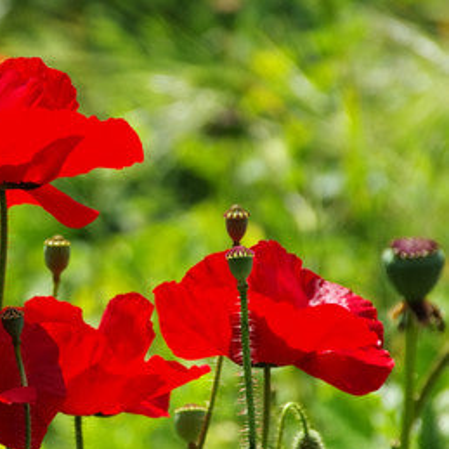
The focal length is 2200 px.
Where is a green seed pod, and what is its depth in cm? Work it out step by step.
Position in the image: (413, 266)
Edges: (411, 238), (416, 302)
Size in pixels = sqrt((416 - 411)^2 + (302 - 238)^2) = 64 px
Real size: about 2.0 cm
Distance from the camera = focal length * real size / size in pixels = 2200 * 2.0 / 64 = 68.8 cm
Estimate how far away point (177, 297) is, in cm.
64.7
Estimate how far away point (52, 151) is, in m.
0.64
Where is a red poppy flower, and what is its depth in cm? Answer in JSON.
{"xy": [4, 144], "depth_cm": 63.7}
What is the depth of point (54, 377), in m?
0.62
